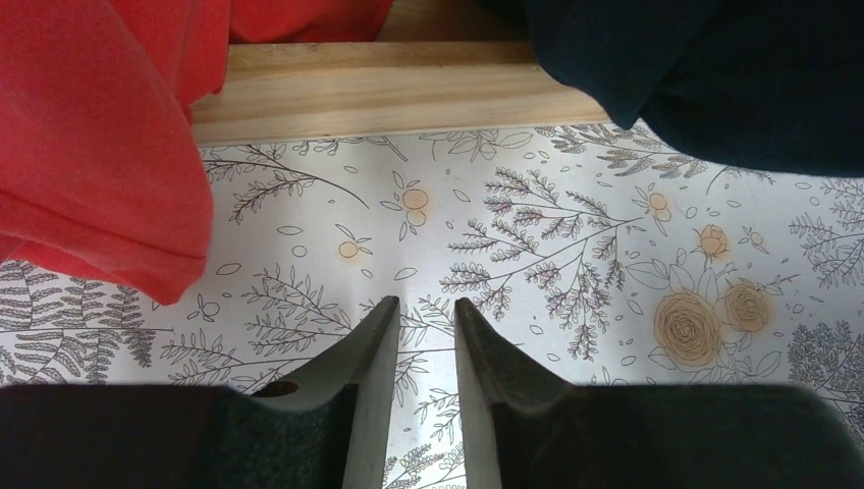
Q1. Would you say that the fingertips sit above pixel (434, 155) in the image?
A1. no

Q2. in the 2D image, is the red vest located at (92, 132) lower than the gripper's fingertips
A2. no

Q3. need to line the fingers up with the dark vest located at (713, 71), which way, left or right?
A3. right

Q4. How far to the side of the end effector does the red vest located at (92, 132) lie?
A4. left: 2.6 in

